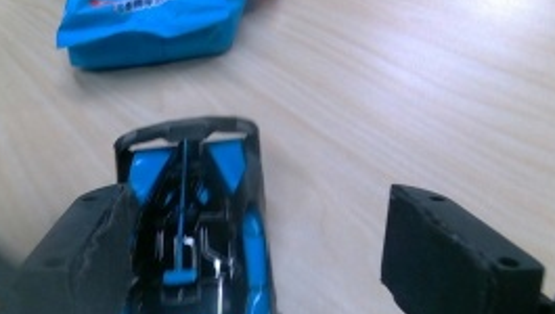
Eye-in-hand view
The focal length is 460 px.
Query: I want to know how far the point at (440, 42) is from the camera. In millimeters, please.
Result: 312
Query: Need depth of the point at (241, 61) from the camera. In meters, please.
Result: 0.310
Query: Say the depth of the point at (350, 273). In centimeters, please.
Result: 19.2
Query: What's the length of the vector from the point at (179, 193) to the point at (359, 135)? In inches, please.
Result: 4.3
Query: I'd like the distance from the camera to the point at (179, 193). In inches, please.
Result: 7.3
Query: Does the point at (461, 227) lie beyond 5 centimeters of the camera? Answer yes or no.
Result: Yes
